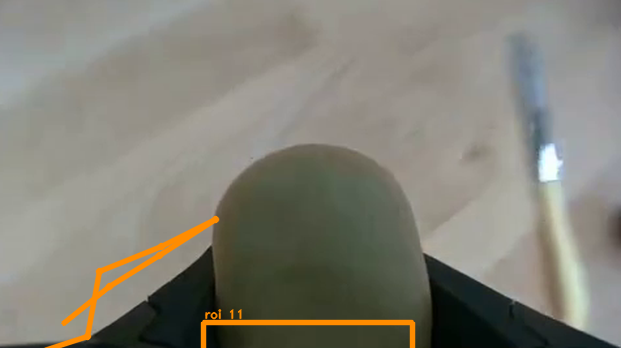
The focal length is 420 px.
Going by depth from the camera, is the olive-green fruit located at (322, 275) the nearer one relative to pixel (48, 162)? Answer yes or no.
yes

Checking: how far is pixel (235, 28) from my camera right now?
Roughly 23.6 centimetres.

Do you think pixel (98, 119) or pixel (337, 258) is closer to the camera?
Pixel (337, 258) is the nearer one.

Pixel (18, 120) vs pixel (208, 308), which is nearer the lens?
Pixel (208, 308) sits closer.

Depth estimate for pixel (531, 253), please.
The camera is 31.0 centimetres from pixel (531, 253).

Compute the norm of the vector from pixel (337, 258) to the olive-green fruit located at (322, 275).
The distance is about 0.4 centimetres.

